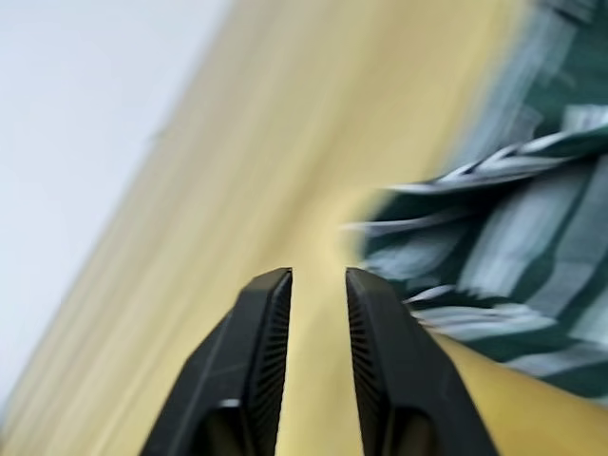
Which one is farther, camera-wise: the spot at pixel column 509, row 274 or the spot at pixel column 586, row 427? spot at pixel column 509, row 274
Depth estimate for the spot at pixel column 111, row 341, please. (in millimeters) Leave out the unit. 348
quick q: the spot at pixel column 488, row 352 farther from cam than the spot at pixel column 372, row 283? Yes
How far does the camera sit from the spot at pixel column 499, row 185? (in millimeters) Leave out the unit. 132
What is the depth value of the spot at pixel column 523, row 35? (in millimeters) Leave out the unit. 156
